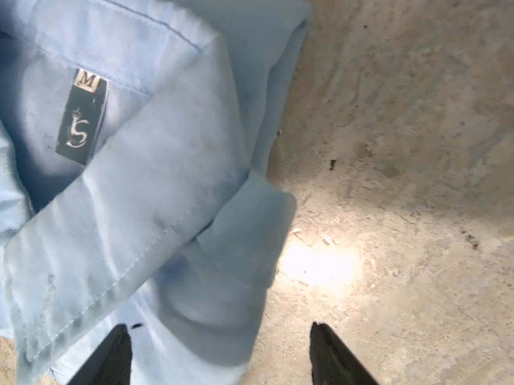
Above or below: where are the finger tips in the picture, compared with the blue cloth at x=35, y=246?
Below.
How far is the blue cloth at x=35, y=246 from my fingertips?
About 3.5 inches.
